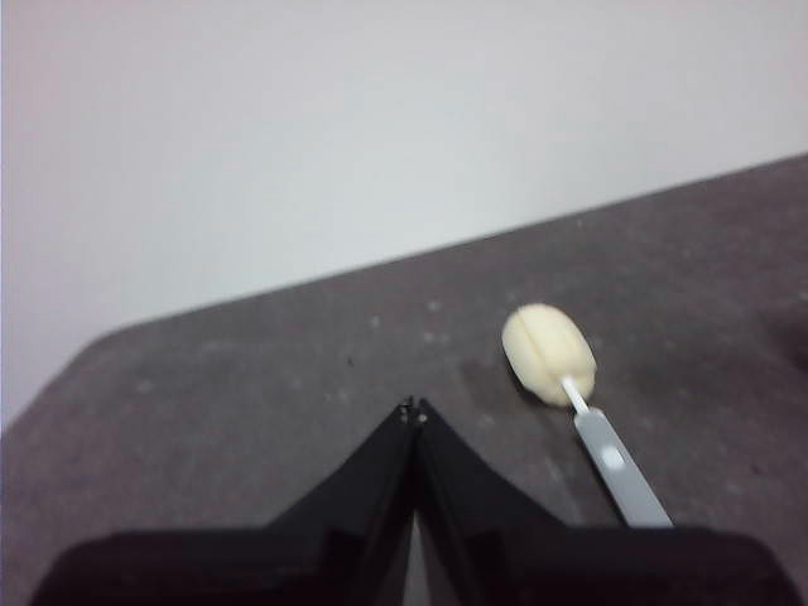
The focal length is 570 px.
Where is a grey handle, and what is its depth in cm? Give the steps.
Position in the image: (638, 504)
Edges: (604, 482), (634, 464)
Size in pixels = sqrt((634 - 604)^2 + (482 - 464)^2) = 35 px
Physical size ≈ 1.7 cm
Depth = focal length * physical size / size in pixels = 570 * 1.7 / 35 = 27.7 cm
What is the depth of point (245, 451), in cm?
42.6
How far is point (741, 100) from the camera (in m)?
0.768
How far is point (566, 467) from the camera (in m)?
0.336
